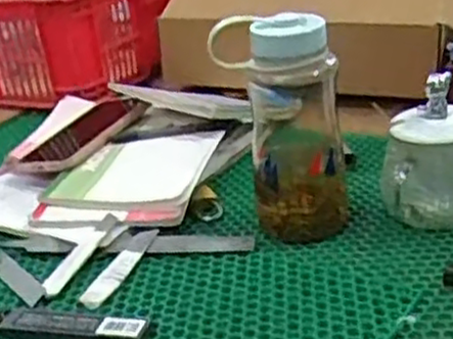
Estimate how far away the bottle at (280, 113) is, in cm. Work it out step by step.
Opposite edges: (259, 16), (325, 239)
Actual span ≈ 19.4 cm
Span in pixels = √((325 − 259)² + (239 − 16)²) = 233 px
Focal length ≈ 760 px
Depth = focal length × actual span / span in pixels = 760 × 19.4 / 233 = 63.3 cm
